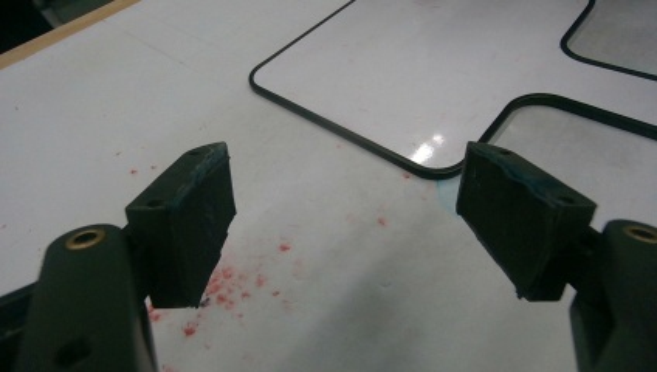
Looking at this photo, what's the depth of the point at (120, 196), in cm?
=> 18.8
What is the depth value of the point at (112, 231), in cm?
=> 7.6
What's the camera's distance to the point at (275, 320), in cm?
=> 13.5
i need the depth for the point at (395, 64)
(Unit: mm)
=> 219
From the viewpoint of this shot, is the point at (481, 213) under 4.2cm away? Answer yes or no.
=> No
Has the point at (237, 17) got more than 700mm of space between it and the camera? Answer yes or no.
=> No
